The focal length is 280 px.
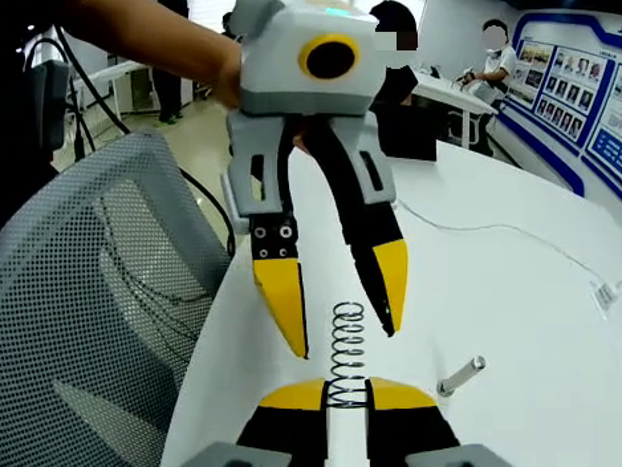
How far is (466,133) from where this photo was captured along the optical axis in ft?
5.940

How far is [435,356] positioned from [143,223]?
0.961 ft

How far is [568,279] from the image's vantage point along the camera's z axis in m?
0.315

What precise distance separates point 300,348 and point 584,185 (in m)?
2.988

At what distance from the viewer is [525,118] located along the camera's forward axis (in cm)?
267.1

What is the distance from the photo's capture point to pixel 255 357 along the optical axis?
215 mm

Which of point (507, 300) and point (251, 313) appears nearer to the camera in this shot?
point (251, 313)

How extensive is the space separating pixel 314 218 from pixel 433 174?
295mm

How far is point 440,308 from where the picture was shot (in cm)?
26.6

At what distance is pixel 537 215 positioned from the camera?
46.0cm

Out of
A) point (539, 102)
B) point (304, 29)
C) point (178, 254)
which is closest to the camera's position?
point (304, 29)

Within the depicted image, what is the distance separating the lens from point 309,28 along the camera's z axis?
0.316 ft

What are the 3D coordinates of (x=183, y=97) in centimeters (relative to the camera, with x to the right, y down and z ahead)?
(-173.2, -179.1, 312.4)

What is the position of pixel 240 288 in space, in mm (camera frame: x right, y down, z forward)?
(-71, 53, 269)

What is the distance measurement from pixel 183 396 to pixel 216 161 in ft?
7.032

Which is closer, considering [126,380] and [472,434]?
[472,434]

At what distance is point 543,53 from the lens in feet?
6.838

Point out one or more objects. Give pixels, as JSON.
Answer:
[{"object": "grey mesh chair", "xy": [81, 304]}, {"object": "spring", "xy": [346, 346]}]
